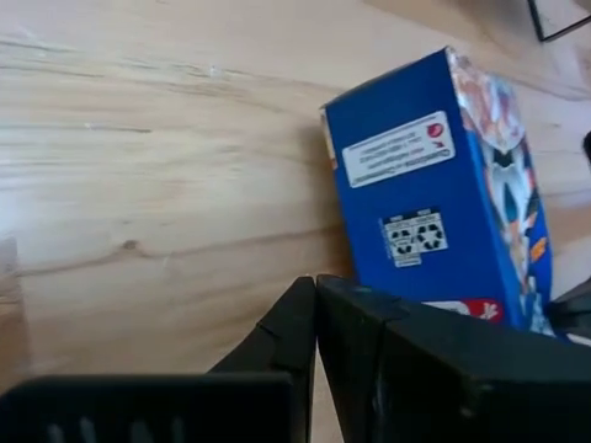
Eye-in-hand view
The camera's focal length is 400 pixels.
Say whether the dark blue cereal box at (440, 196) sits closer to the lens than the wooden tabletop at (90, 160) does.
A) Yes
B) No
B
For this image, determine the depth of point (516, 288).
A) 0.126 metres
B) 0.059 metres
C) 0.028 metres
A
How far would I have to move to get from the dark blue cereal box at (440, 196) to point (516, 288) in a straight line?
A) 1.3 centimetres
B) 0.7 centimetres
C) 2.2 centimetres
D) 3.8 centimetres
D
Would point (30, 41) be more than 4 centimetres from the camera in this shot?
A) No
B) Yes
B
